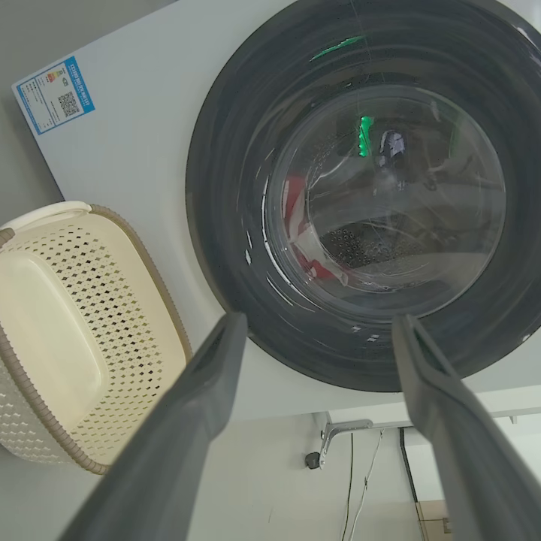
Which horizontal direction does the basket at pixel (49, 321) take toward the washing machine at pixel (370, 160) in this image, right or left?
right
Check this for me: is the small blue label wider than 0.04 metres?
Yes
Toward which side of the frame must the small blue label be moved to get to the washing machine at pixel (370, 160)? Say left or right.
right
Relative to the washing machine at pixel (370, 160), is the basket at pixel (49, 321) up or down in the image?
down
